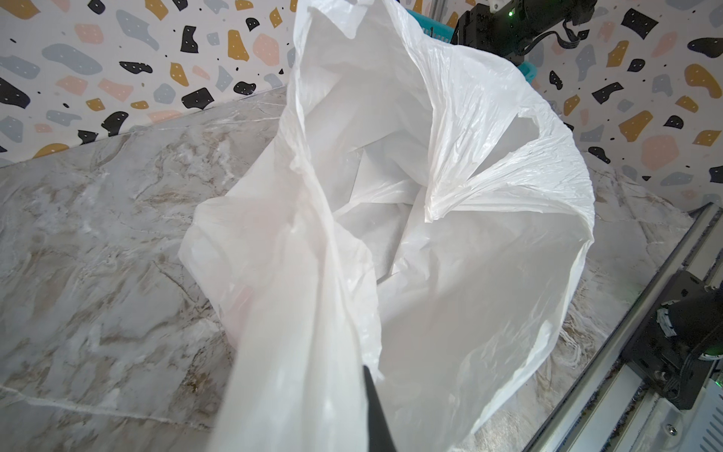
camera-to-pixel <571, 210> distance:
0.15 metres
camera-to-pixel <219, 340> distance:
0.30 metres
camera-to-pixel <185, 28> distance:
0.45 metres
camera-to-pixel <238, 130> distance:
0.49 metres
